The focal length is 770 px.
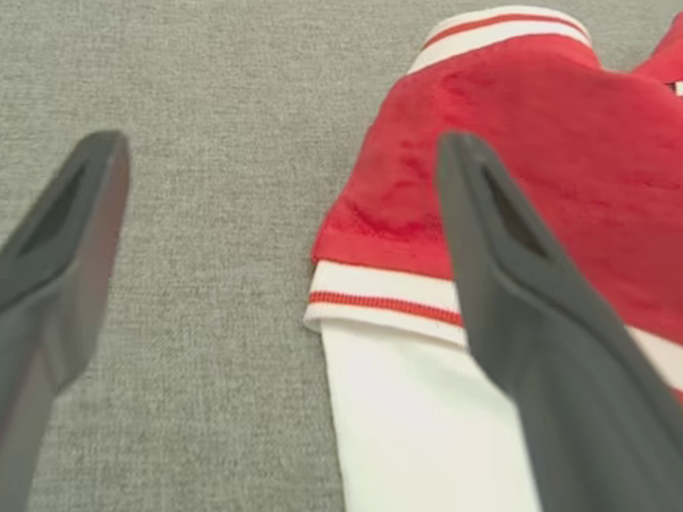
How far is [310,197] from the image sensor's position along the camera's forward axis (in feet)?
0.73

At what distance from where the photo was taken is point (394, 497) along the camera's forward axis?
172 millimetres

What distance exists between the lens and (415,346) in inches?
7.73

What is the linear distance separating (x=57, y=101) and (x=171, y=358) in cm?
10.1

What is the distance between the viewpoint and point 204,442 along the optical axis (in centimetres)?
17.3

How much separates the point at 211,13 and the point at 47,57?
0.221 feet

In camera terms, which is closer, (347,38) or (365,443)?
(365,443)

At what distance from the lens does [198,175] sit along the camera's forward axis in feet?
0.72

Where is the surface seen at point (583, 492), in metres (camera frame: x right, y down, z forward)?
(0.021, 0.020, 0.074)

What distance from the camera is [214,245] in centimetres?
20.6

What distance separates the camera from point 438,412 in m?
0.19

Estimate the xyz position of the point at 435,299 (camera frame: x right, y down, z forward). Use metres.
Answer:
(0.023, 0.010, 0.199)

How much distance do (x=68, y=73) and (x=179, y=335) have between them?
0.361 ft

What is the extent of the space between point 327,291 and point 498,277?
0.11 m

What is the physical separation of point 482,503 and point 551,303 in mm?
100

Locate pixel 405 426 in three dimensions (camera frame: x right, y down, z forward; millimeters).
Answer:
(14, 37, 183)

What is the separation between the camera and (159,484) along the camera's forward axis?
165 millimetres

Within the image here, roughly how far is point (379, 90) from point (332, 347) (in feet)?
0.36

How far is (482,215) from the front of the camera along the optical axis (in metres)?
0.10
